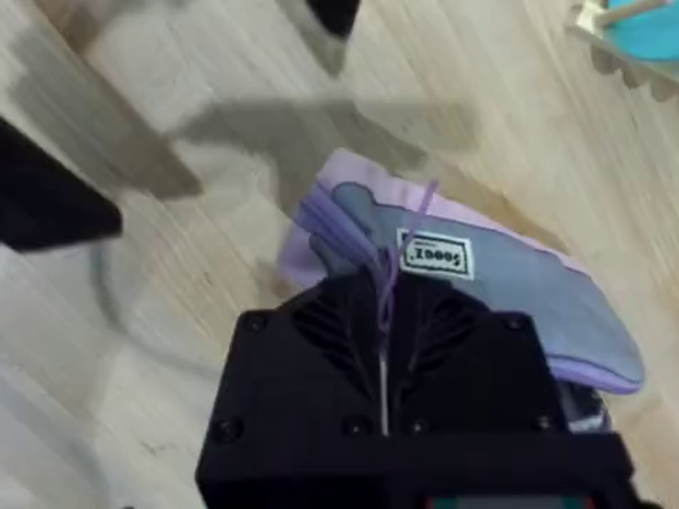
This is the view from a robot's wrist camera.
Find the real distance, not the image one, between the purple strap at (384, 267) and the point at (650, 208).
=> 26.2 centimeters.
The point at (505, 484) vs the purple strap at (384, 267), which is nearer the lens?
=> The point at (505, 484).
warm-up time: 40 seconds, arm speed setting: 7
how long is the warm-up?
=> the warm-up is 40 seconds.
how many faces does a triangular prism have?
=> five faces
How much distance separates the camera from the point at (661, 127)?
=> 33.8 centimeters.
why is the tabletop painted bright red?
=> it isn't red, it's light wood
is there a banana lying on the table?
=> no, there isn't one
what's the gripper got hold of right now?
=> a thin purple strap or cord
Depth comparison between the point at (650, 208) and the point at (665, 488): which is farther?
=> The point at (665, 488).
